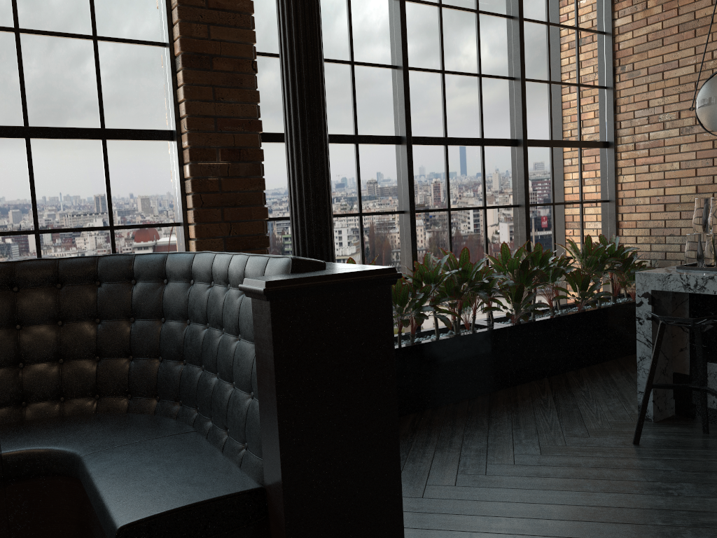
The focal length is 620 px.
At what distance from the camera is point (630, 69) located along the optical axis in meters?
5.71

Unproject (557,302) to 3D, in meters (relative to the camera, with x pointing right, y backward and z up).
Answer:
(1.68, -5.23, -0.29)

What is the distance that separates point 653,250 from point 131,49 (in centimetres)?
466

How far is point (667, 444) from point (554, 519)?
1127 mm

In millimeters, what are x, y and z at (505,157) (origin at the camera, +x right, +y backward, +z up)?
(1249, -5261, 940)

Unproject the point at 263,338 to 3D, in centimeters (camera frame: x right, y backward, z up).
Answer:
(-28, -185, -21)

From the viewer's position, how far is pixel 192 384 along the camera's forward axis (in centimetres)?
259

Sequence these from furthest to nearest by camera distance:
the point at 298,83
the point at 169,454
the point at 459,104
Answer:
1. the point at 459,104
2. the point at 298,83
3. the point at 169,454

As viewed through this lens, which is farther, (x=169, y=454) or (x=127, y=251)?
(x=127, y=251)

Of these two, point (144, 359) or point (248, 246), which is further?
point (248, 246)

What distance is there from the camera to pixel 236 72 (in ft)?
12.4

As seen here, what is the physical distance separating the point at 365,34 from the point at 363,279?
3076 millimetres

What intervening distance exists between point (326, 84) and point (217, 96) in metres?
0.91

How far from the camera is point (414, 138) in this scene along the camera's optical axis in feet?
15.5

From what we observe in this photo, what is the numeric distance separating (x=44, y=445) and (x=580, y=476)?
2405mm

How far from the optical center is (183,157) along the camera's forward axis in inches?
146

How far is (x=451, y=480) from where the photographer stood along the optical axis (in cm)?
306

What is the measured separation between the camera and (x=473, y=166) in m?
5.07

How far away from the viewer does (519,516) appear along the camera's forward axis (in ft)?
8.75

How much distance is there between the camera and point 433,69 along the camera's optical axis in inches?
189

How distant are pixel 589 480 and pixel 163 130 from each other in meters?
3.03

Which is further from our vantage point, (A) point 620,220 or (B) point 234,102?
(A) point 620,220

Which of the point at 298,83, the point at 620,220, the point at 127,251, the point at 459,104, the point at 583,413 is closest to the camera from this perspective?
the point at 298,83
